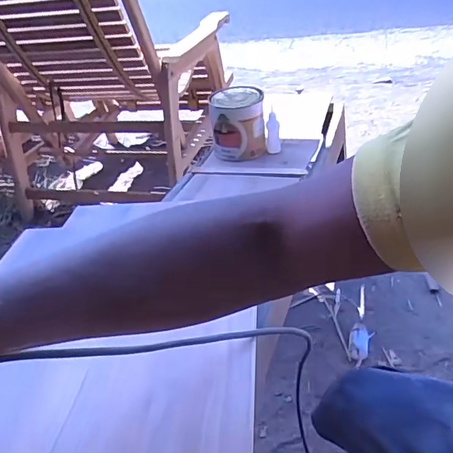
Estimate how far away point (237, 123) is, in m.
0.816
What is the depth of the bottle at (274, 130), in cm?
87.2
